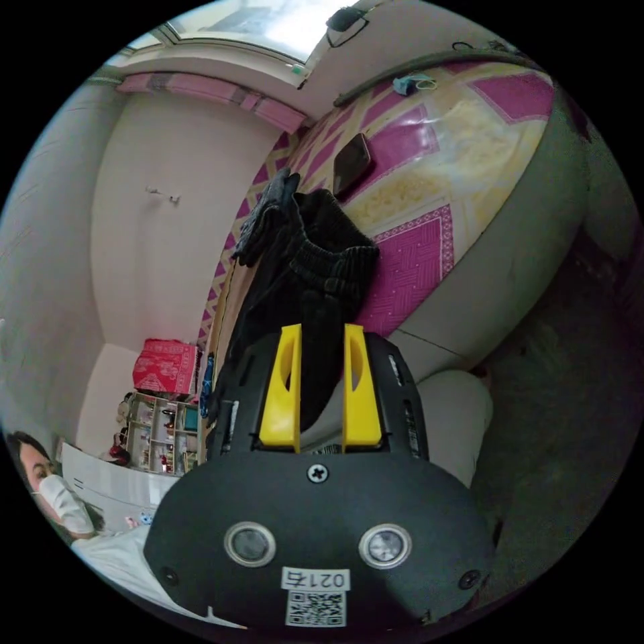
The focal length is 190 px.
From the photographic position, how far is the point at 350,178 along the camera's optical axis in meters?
0.293

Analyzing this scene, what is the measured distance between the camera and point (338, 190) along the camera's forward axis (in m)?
0.317

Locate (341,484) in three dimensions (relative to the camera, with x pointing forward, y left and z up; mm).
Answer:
(42, -5, -43)

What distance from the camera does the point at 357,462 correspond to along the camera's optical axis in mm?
47

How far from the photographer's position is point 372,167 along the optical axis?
25.8 centimetres

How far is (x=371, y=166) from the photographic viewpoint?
0.858 ft

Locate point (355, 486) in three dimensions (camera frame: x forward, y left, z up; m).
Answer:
(0.042, -0.009, -0.044)

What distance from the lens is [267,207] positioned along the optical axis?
1.753 feet

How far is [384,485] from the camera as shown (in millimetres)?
41

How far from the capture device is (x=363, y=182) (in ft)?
0.880

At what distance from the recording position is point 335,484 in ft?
0.138
